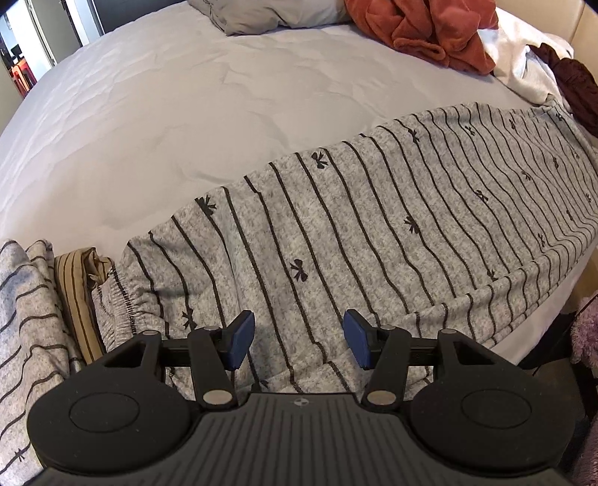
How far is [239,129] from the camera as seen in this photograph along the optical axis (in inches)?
13.09

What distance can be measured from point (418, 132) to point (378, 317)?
219 millimetres

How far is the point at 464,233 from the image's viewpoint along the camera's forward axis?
0.246 metres

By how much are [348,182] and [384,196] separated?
1.46 inches

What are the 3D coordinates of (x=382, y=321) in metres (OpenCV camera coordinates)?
(0.062, 0.057, 0.206)

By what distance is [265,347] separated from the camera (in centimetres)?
18.7

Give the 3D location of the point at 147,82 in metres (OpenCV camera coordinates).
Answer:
(-0.314, -0.335, 0.429)

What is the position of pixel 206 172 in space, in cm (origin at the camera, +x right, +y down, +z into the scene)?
(-10.8, -8.5, 29.8)

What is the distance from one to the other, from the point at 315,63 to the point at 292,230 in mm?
374

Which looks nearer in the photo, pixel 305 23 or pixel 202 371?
pixel 202 371

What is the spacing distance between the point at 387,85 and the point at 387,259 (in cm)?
33.0

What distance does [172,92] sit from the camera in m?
0.395

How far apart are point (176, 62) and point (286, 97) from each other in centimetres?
32.0

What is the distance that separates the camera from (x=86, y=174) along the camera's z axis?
0.312 m

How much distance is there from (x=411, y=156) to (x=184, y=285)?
0.844 ft

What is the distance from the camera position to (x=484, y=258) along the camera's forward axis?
9.11 inches

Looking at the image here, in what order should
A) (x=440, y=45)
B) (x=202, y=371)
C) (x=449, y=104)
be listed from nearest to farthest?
(x=202, y=371), (x=449, y=104), (x=440, y=45)

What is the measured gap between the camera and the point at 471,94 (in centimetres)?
40.3

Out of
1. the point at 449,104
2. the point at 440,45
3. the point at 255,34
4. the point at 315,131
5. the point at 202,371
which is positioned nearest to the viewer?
the point at 202,371

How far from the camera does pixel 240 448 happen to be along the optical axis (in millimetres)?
43

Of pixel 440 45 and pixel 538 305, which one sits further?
pixel 440 45

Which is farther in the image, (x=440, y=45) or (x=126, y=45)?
(x=126, y=45)

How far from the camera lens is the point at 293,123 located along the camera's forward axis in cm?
33.7
